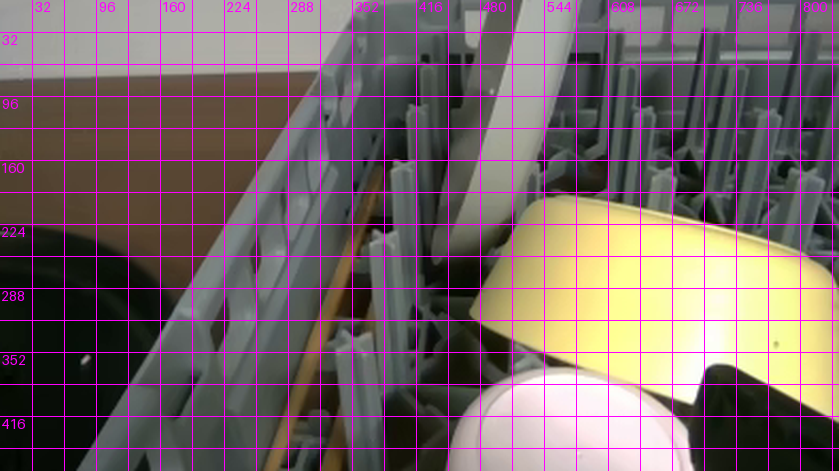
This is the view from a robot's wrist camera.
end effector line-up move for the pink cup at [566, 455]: right 4.7 cm, down 5.6 cm
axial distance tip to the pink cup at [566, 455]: 3.9 cm
